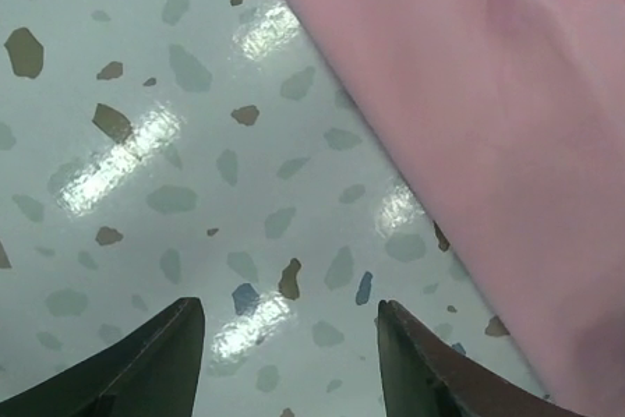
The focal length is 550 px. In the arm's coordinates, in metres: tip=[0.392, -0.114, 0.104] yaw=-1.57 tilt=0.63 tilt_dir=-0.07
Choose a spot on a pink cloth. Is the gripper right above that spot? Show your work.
Pink cloth: at (540, 42)
Where the gripper would land: (286, 231)
Offset right in the image ≈ 0.108 m
Offset up in the image ≈ 0.081 m
Image right, in the arm's axes = (cos(yaw), sin(yaw)) = (cos(-1.57), sin(-1.57)) = (0.001, -1.000)
Image up, in the arm's axes = (-sin(yaw), cos(yaw)) = (1.000, 0.001)
Move = offset right × image right + offset up × image up = 0.108 × (0.001, -1.000) + 0.081 × (1.000, 0.001) = (0.081, -0.108) m
New position = tip + move = (0.392, -0.114) + (0.081, -0.108) = (0.473, -0.222) m
Length of the move = √(0.081² + (-0.108)²) = 0.135 m
Lined up (within 0.02 m)? 0.135 ≥ 0.02, so no
